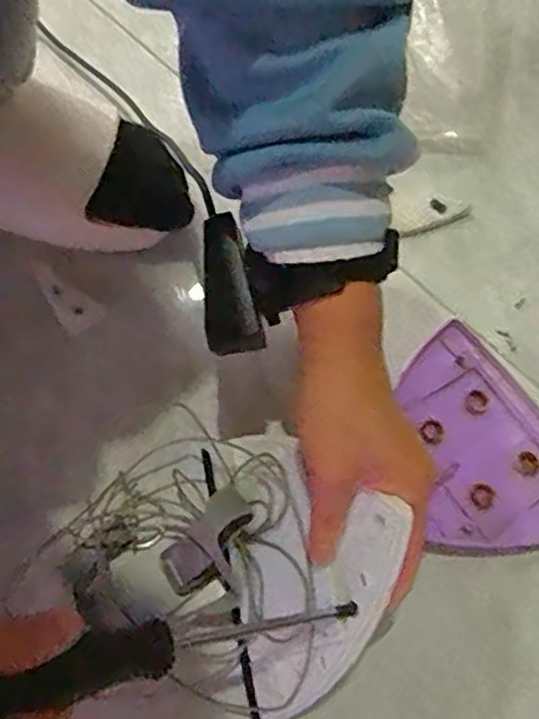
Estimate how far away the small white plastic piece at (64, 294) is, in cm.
49.3
